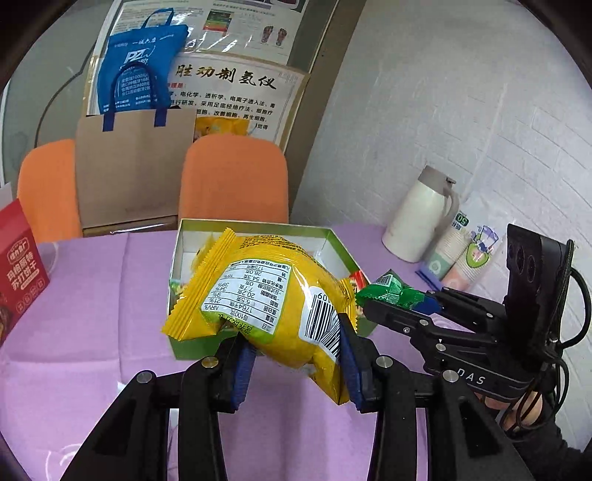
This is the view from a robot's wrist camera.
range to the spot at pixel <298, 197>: 1.189m
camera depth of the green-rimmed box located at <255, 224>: 0.379m
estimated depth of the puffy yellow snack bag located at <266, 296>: 0.095m
